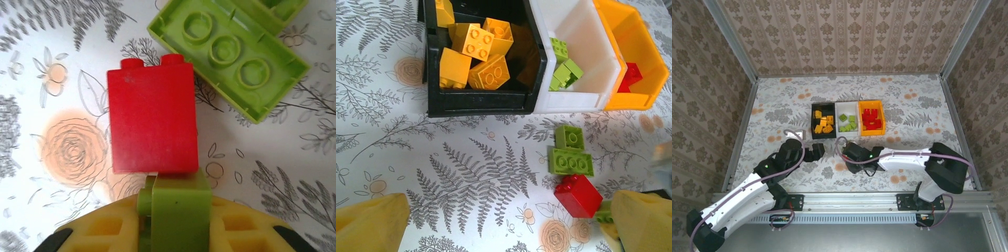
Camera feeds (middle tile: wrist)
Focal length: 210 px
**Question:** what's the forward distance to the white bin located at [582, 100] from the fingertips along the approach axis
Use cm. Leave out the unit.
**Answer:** 19.6

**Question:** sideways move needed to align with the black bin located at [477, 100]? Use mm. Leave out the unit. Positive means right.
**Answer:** -31

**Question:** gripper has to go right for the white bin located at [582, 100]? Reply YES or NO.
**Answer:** YES

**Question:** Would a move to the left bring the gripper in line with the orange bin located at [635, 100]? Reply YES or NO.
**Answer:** NO

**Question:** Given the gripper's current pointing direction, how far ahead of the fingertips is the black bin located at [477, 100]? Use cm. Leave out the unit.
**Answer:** 13.0

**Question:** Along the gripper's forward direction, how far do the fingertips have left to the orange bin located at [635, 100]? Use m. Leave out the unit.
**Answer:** 0.246

